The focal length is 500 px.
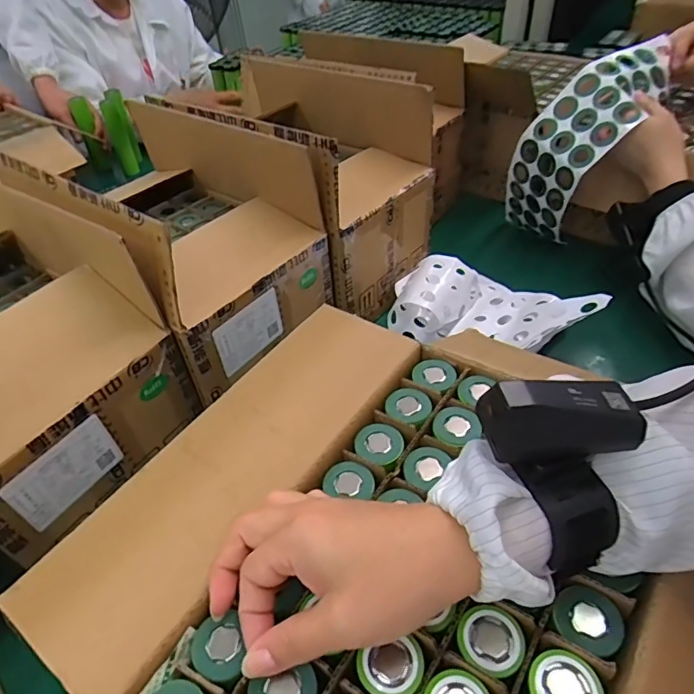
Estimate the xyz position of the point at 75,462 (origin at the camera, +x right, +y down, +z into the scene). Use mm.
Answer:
(-213, 91, 393)

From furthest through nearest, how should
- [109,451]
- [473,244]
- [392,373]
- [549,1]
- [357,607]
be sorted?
[549,1] → [473,244] → [109,451] → [392,373] → [357,607]

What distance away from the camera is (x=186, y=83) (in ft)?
4.193

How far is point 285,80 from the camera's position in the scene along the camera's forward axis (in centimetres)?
66.6

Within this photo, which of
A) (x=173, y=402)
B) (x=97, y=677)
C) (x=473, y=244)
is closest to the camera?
(x=97, y=677)

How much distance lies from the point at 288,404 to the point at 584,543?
20.3 centimetres

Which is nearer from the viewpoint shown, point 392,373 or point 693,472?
point 693,472

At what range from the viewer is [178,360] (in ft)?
1.468

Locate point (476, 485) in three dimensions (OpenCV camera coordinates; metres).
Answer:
(0.057, 0.061, 0.222)

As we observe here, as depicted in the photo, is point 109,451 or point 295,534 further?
point 109,451

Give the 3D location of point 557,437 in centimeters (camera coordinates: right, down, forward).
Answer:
(9.5, 4.1, 22.6)

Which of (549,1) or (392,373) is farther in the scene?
(549,1)

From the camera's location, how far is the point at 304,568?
0.226 meters

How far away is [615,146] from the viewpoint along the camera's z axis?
1.914 feet

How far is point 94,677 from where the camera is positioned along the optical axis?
0.244 m

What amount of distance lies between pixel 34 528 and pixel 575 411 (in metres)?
0.391

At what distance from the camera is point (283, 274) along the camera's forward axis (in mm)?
490

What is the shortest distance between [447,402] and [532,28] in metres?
1.160

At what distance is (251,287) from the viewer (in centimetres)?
46.1

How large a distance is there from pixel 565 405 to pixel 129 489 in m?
0.262

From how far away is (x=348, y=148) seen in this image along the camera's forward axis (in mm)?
663

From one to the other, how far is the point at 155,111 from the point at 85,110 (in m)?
0.494

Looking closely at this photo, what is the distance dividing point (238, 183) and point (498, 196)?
45.7 cm
